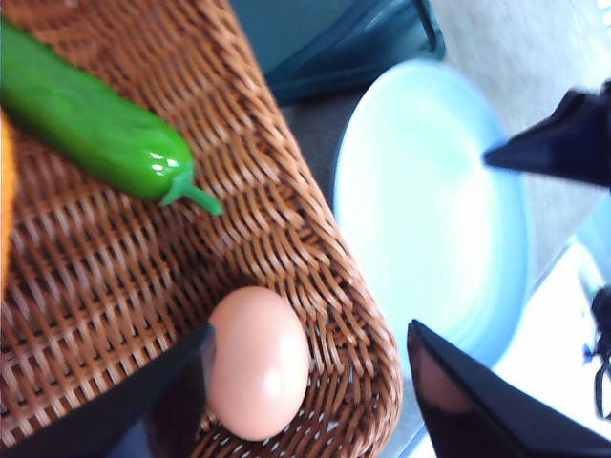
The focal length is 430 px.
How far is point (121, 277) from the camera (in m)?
0.180
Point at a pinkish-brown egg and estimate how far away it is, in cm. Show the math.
Pixel: (258, 384)
Edge pixels: (256, 440), (260, 287)
Size in pixels = √((260 - 256)² + (440 - 287)²) = 153 px
Real size ≈ 5.8 cm
Distance = focal length × real size / size in pixels = 430 × 5.8 / 153 = 16.3 cm
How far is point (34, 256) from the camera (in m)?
0.163
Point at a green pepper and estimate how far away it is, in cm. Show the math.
Pixel: (107, 134)
Edge pixels: (79, 165), (123, 97)
Size in pixels = √((123 - 79)² + (165 - 97)²) = 81 px
Real size ≈ 3.1 cm
Distance = focal length × real size / size in pixels = 430 × 3.1 / 81 = 16.5 cm
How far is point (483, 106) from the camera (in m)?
0.355
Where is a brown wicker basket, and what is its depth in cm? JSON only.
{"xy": [115, 274], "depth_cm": 18.0}
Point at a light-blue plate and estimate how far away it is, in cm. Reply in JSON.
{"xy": [431, 219], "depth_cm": 32.5}
